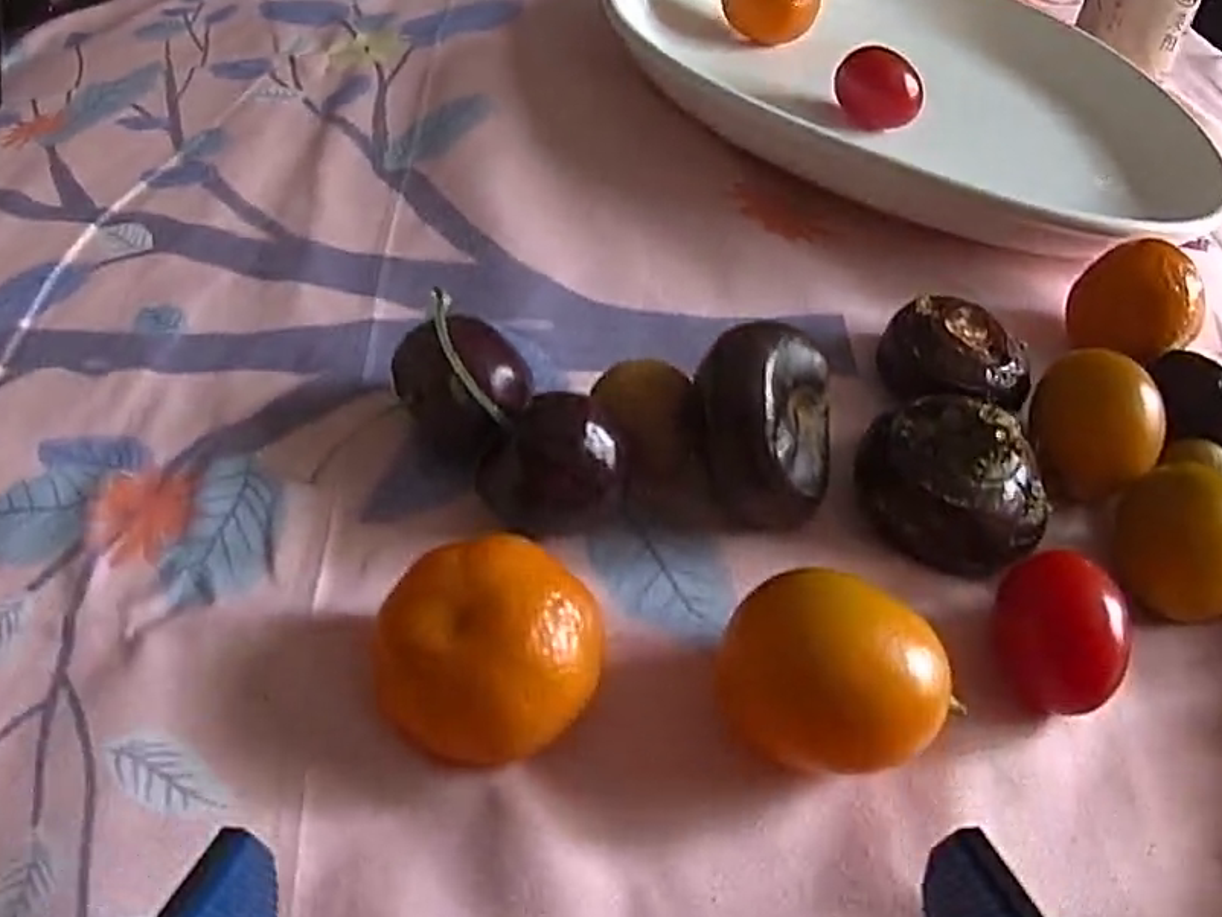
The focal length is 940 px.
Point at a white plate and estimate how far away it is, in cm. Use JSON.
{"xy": [1053, 136], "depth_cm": 33.0}
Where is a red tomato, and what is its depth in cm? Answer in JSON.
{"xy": [879, 83], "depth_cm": 27.9}
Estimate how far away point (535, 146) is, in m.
0.27
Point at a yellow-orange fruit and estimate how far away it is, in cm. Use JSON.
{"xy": [831, 666], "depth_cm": 14.3}
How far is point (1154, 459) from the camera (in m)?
0.20
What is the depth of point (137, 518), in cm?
18.1
